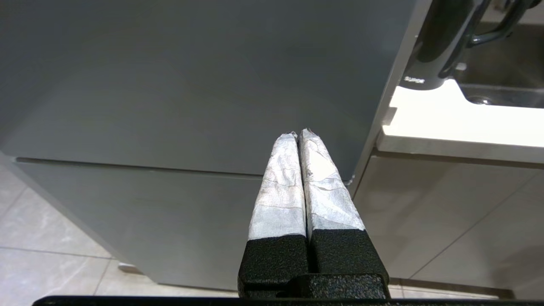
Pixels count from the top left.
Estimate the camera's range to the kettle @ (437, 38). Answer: 0.461 metres
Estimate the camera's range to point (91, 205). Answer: 0.591 metres
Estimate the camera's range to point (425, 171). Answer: 0.538 metres
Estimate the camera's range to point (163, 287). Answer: 1.084 metres
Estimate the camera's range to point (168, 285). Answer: 1.088 metres
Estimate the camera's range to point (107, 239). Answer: 0.753 metres
